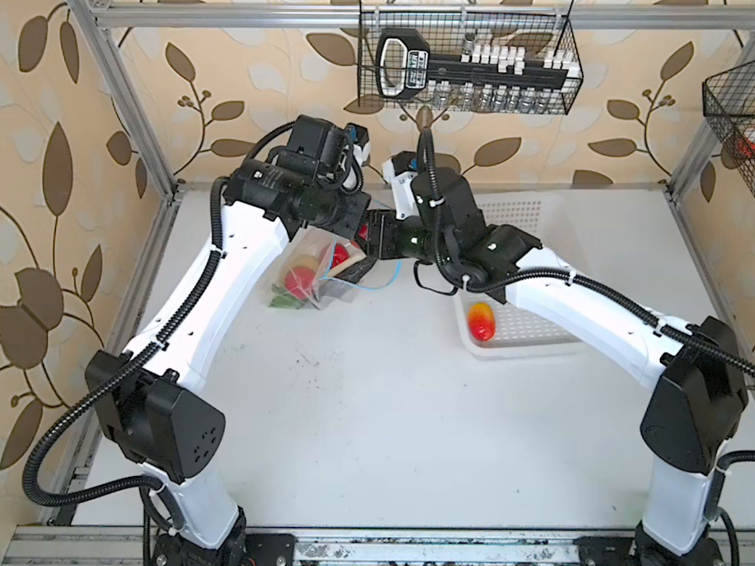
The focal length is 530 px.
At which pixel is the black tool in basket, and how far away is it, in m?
(483, 78), 0.844 m
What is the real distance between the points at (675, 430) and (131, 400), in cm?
49.9
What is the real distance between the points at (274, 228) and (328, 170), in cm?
12.7
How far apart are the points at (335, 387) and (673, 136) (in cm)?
88.1
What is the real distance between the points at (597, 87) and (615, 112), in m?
0.09
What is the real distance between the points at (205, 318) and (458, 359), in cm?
57.8
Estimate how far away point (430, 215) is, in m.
0.62
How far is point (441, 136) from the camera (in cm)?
115.2
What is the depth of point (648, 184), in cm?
125.4
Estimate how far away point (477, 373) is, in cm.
94.6
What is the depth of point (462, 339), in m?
0.87
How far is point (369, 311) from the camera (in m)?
1.02
